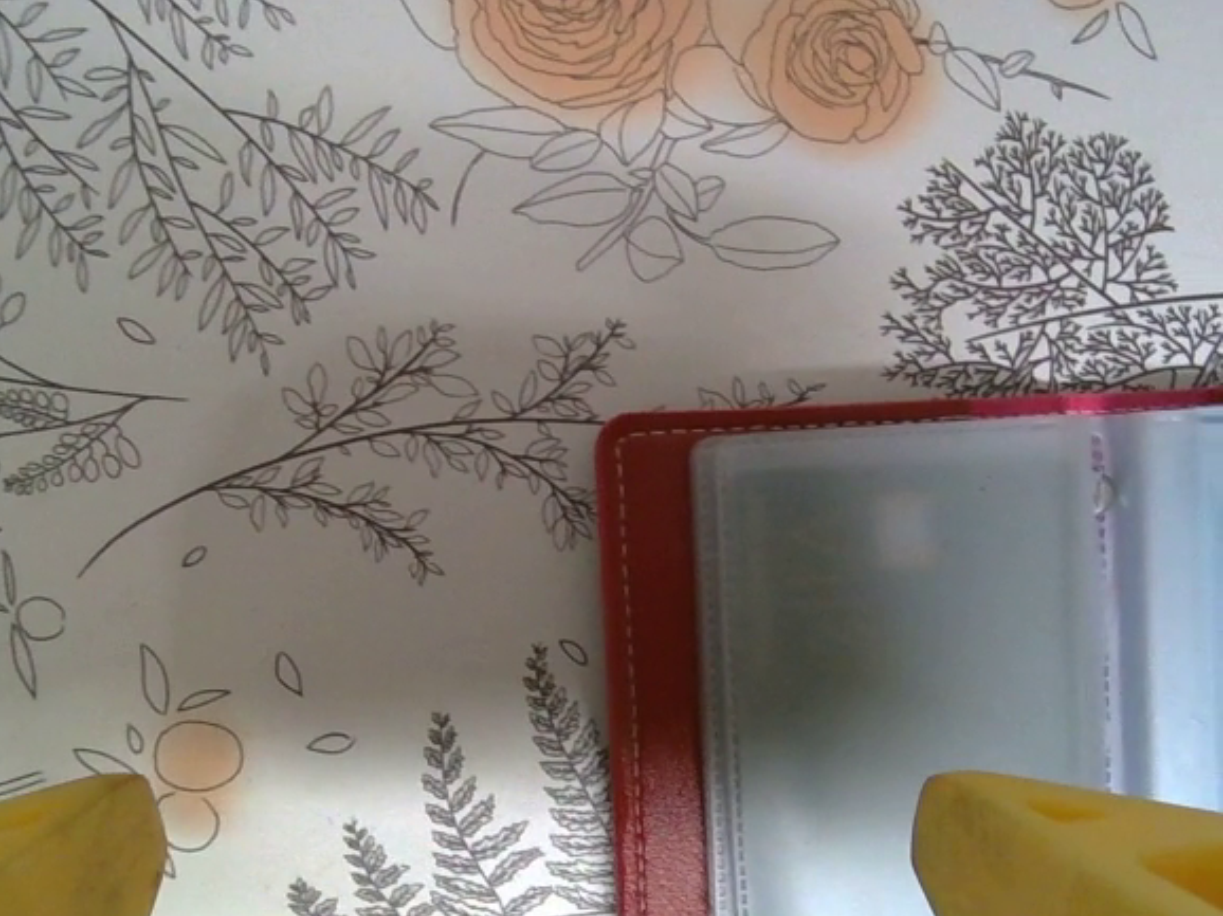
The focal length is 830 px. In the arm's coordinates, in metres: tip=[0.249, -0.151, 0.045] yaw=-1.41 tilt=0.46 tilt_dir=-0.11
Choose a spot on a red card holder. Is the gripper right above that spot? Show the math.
Red card holder: pixel (644, 716)
Spot straight below the gripper: (539, 726)
Error right in the picture ≈ 0.016 m
Error up in the picture ≈ 0.001 m
Picture right, in the arm's axes = (cos(yaw), sin(yaw)) = (cos(-1.41), sin(-1.41)) = (0.160, -0.987)
Picture up, in the arm's axes = (-sin(yaw), cos(yaw)) = (0.987, 0.160)
Move = error right * picture right + error up * picture up = 0.016 * (0.160, -0.987) + 0.001 * (0.987, 0.160) = (0.004, -0.016) m
Target = tip + move = (0.249, -0.151) + (0.004, -0.016) = (0.253, -0.167) m
Length of the move = sqrt(0.004^2 + (-0.016)^2) = 0.016 m
Lined up (within 0.02 m)? 0.016 < 0.02, so yes
